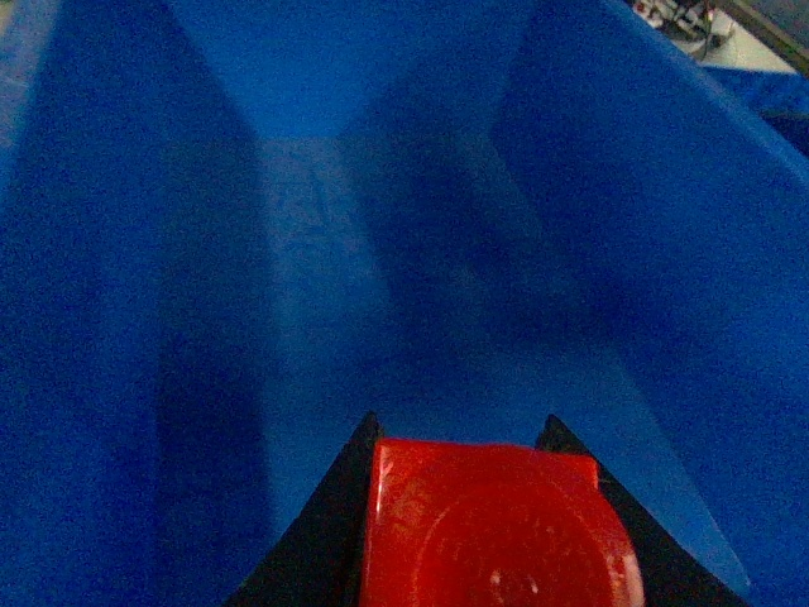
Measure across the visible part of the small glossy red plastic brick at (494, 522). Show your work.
True span ≈ 3.3 cm
Edge pixels: (367, 522), (620, 522)
Span in the image = 620 - 367 = 253 px
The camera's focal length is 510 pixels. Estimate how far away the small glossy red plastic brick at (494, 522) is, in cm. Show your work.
Distance from the camera = focal length × true span / span in the image = 510 × 3.3 / 253 = 6.7 cm
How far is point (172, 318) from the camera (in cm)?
33.7
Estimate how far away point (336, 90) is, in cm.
45.6
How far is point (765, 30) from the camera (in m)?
0.555
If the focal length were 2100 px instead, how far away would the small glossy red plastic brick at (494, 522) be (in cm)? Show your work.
Distance from the camera = focal length × true span / span in the image = 2100 × 3.3 / 253 = 27.4 cm
